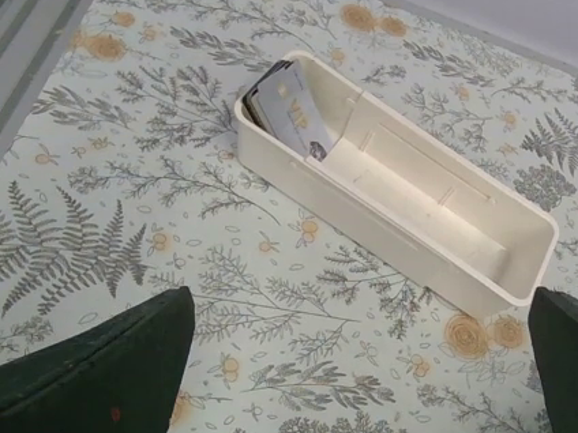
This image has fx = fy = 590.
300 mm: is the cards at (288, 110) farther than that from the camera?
yes
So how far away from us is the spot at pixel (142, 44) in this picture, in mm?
approx. 542 mm
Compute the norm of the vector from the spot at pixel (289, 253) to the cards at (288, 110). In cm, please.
approx. 11.5 cm
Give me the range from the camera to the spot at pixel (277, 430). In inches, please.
approx. 15.8 in
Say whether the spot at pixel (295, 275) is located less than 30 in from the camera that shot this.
yes
